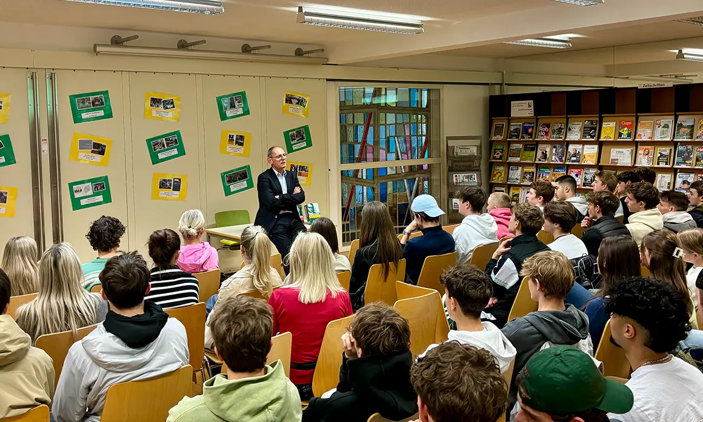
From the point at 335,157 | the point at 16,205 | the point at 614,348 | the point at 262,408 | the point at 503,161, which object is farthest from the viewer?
the point at 503,161

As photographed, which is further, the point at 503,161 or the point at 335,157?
the point at 503,161

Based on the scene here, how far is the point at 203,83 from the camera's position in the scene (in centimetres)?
801

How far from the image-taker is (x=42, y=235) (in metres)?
6.92

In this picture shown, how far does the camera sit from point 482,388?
1.74 m

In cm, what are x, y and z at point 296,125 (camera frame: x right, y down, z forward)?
(-77, -120, 897)

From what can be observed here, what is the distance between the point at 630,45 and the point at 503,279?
275 inches

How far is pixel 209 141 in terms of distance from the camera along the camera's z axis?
814 centimetres

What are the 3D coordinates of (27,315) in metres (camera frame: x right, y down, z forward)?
(-1.64, 0.53, 3.23)

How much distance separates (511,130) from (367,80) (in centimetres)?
300

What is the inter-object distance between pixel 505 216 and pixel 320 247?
314cm

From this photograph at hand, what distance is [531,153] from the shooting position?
10.9m

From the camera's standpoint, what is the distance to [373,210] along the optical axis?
16.1 ft

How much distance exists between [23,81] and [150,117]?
1.42m

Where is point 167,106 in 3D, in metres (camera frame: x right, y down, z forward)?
(-2.23, -1.27, 7.73)

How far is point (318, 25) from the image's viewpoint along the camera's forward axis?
702 cm

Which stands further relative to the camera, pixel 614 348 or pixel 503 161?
pixel 503 161

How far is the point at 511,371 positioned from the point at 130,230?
5.75 meters

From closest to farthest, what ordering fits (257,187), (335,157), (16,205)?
1. (16,205)
2. (257,187)
3. (335,157)

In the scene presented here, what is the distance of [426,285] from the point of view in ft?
16.8

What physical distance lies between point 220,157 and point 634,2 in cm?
502

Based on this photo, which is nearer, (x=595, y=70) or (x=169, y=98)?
(x=169, y=98)

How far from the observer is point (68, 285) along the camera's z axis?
333 cm
